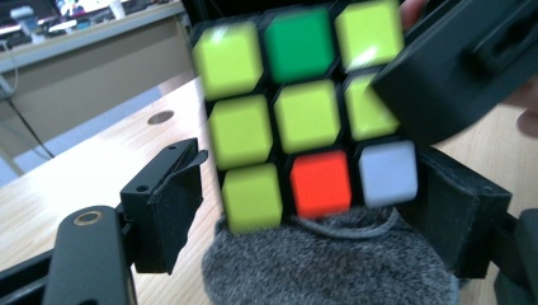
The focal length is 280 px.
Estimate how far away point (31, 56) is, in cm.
119.0
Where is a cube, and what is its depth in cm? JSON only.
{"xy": [305, 115], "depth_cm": 6.5}
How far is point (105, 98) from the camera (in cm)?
148.0
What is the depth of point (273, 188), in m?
0.08
